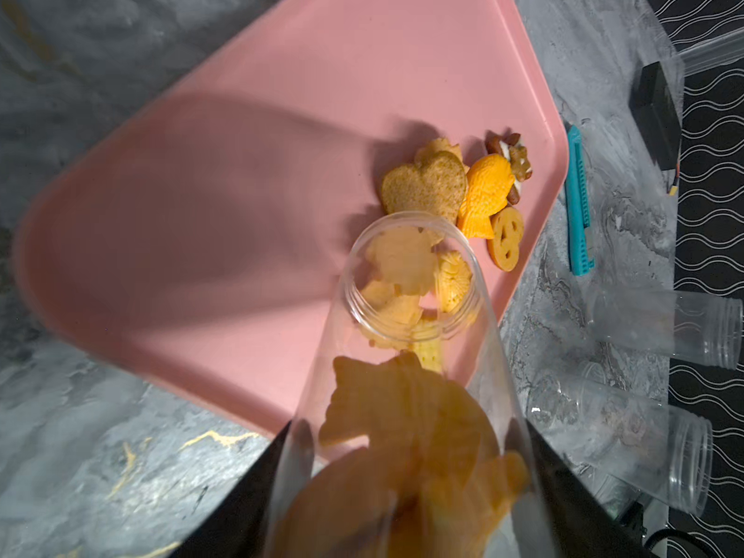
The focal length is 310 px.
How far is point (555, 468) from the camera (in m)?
0.073
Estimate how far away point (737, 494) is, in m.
0.550
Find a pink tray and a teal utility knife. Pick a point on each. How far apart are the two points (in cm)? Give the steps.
Pink tray: at (187, 239), depth ≈ 12.5 cm
Teal utility knife: at (577, 196), depth ≈ 31.8 cm
Offset in the image plane ≈ 26.6 cm
Depth offset = 31.8 - 12.5 = 19.3 cm
Distance = √(offset in the image plane² + depth offset²) = √(26.6² + 19.3²) = 32.9 cm
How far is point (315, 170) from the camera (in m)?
0.155
